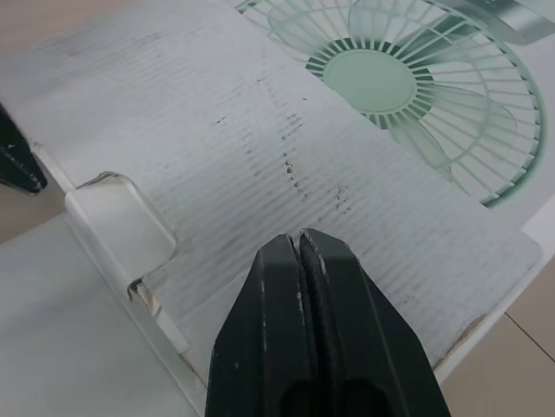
Please tell me the depth of the surface at 189,254 as seen from the camera. Measure in millimeters. Just the number.

102

Need depth of the box located at 250,179 from the camera. Measure in millimeters. Just the number.

115

Tell me the distance from the viewpoint to the surface at 514,260. Measure in millimeters. Just the number.

105

Estimate the camera's range to the surface at 320,13. Measure in millimeters. Just the number.

156

